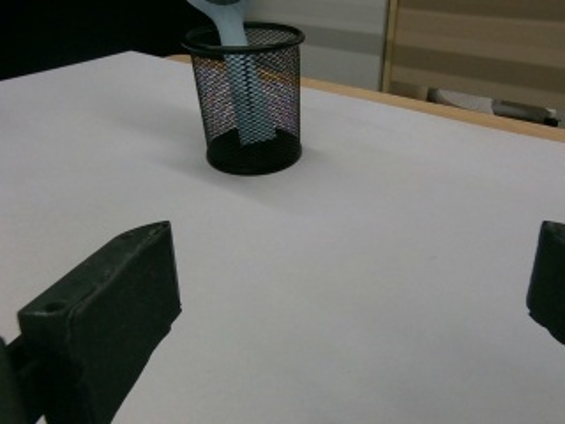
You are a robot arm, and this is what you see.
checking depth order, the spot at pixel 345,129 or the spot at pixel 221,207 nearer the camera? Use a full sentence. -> In the comparison between the spot at pixel 345,129 and the spot at pixel 221,207, the closer to the camera is the spot at pixel 221,207.
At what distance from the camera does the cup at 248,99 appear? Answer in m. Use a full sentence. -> The cup at 248,99 appears at a camera distance of 0.279 m.
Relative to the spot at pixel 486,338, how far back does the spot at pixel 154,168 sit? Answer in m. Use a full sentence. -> Compared with the spot at pixel 486,338, the spot at pixel 154,168 is farther from the lens by 0.150 m.
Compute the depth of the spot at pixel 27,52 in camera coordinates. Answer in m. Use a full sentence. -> From where the picture was taken, the spot at pixel 27,52 is about 0.907 m away.
